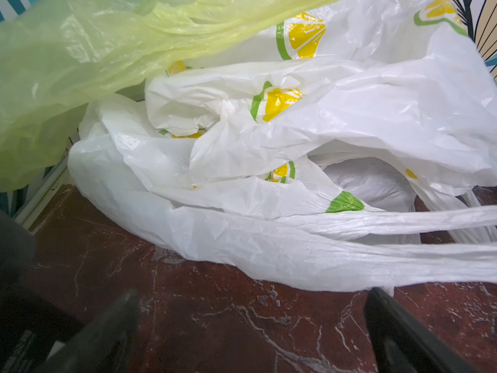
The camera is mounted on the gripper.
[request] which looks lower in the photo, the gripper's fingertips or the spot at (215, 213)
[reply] the gripper's fingertips
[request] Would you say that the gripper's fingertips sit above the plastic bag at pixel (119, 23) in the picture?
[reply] no
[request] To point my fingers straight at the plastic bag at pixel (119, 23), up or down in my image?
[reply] up
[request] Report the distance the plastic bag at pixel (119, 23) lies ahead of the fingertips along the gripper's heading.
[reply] 0.116 m
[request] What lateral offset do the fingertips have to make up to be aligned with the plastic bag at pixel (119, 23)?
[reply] 0.089 m left
